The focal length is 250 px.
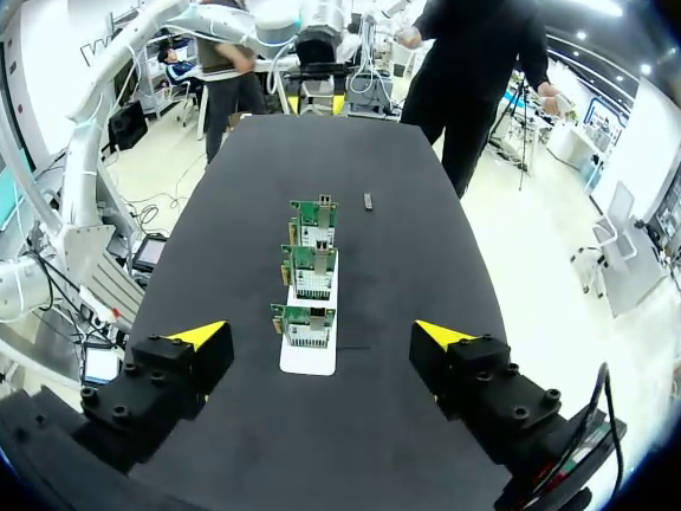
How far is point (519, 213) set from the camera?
6.057 feet

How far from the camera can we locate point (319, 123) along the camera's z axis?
2.491 feet

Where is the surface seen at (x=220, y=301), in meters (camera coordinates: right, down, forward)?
(-0.201, 0.080, 0.384)

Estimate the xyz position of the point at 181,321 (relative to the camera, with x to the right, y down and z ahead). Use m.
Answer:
(-0.266, 0.116, 0.351)

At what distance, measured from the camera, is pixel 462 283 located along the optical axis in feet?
1.422

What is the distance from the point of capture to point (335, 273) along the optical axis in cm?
43.2

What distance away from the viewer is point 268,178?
1.887 feet

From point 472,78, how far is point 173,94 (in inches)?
128.23

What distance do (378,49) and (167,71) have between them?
435.6 cm

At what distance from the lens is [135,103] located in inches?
74.22

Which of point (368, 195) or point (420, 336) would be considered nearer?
point (420, 336)

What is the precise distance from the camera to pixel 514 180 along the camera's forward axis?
2170mm

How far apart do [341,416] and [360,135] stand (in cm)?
74.0

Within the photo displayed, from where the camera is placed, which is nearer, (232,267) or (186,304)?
(186,304)

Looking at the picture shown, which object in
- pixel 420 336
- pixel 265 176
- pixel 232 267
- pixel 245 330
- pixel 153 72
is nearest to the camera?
pixel 420 336

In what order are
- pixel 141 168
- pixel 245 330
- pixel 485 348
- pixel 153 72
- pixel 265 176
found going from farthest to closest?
pixel 153 72
pixel 141 168
pixel 265 176
pixel 245 330
pixel 485 348

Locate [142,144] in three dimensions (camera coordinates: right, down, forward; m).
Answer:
(-2.349, -1.274, 2.052)

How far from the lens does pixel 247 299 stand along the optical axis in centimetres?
39.1

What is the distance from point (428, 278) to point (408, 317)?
9.0 cm

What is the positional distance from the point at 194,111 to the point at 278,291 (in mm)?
3214

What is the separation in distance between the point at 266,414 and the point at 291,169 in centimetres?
54.1

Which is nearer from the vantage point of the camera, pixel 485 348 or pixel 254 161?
pixel 485 348

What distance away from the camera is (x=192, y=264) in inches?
16.49
